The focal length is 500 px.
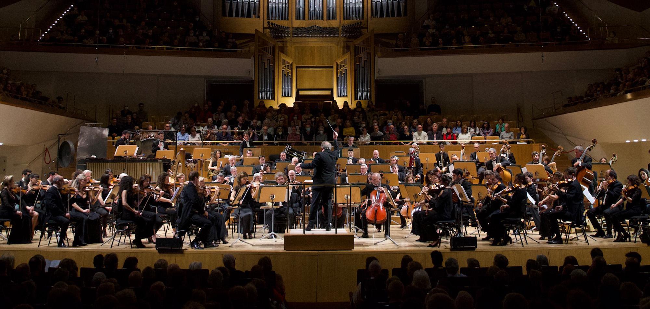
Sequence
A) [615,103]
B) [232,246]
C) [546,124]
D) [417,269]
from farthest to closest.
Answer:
[546,124] > [615,103] > [232,246] > [417,269]

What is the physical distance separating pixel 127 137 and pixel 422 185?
6967 millimetres

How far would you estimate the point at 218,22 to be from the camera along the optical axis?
57.5 feet

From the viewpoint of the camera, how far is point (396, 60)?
1598 cm

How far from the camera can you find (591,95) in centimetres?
1381

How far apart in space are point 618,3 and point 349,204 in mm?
12155

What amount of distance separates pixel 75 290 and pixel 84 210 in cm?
387

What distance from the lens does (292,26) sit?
57.2 feet

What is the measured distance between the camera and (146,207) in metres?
7.26

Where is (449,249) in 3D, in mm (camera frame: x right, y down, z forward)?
(1645, 1250, 6578)

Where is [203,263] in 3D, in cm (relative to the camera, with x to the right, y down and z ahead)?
(-158, 142, 648)

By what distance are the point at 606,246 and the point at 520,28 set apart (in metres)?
10.7

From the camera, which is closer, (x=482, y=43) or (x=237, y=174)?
(x=237, y=174)

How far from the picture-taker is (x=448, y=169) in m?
10.1

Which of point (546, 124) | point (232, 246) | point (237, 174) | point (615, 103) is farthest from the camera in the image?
point (546, 124)

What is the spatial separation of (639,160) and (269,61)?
37.1 feet

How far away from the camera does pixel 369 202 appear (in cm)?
791

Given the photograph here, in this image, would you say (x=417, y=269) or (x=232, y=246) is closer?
(x=417, y=269)

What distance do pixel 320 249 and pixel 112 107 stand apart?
40.5ft

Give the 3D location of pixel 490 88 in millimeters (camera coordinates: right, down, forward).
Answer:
(5507, -2204, 16609)

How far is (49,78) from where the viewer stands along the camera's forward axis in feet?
52.0

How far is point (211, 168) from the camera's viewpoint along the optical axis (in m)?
10.7

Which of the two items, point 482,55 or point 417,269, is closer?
point 417,269
